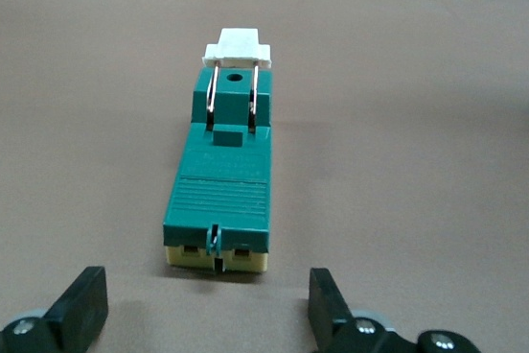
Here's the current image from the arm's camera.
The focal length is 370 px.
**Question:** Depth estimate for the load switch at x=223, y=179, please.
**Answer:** 16.7 centimeters.

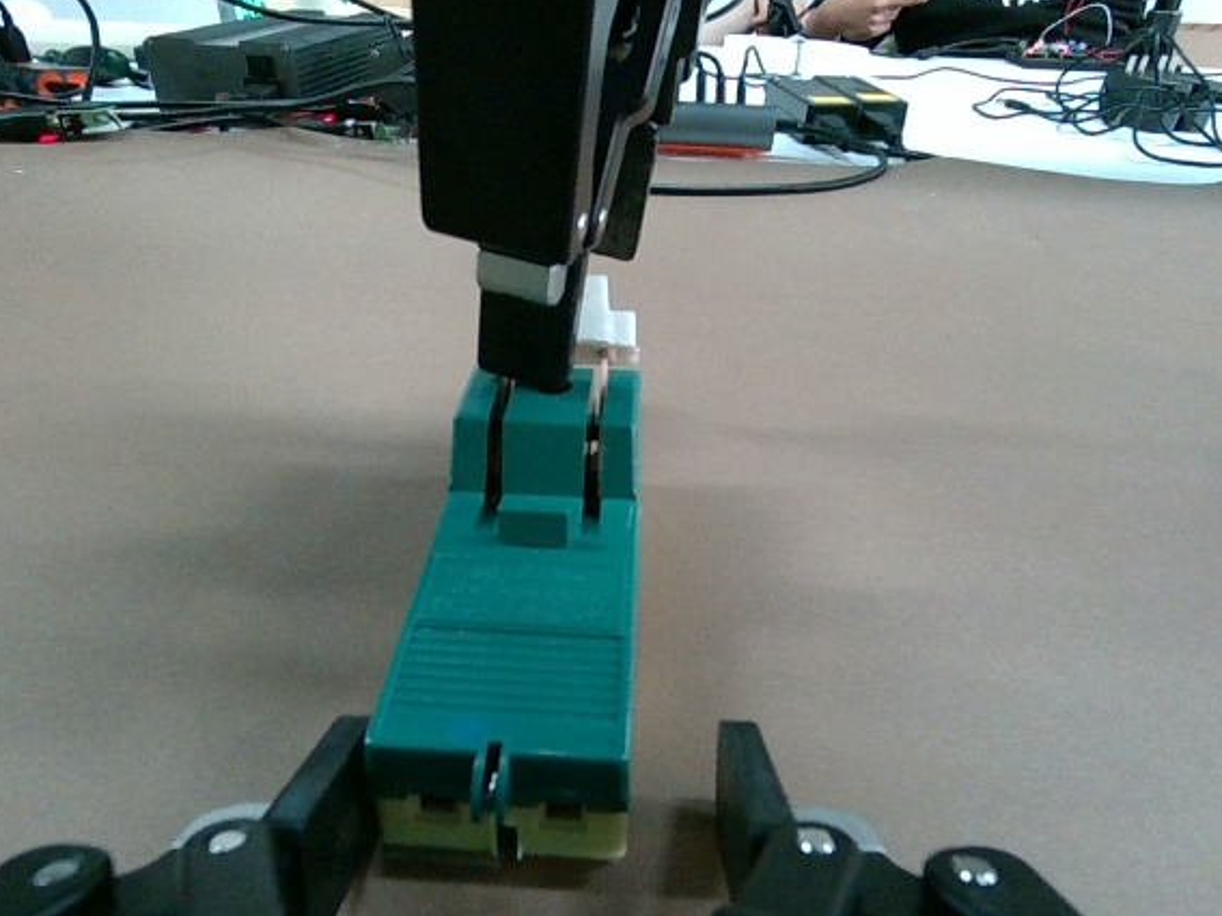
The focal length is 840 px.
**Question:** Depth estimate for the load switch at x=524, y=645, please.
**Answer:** 15.0 centimeters.

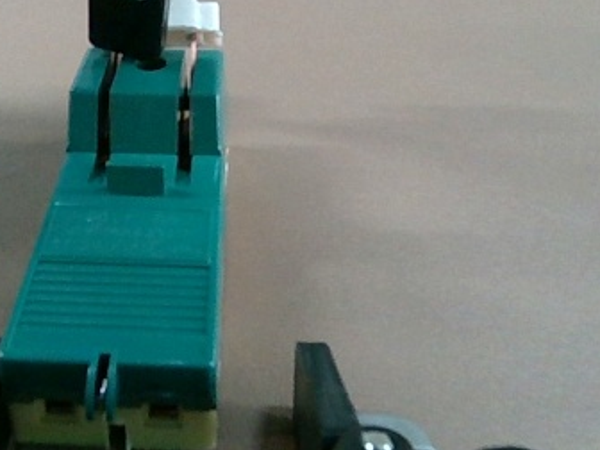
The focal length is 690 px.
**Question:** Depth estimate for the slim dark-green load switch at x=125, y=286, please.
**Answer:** 14.8 centimeters.

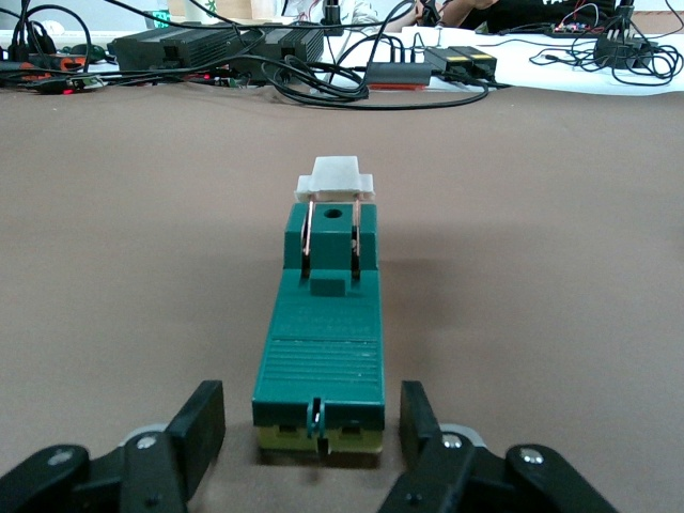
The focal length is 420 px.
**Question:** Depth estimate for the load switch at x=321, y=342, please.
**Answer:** 15.1 centimeters.

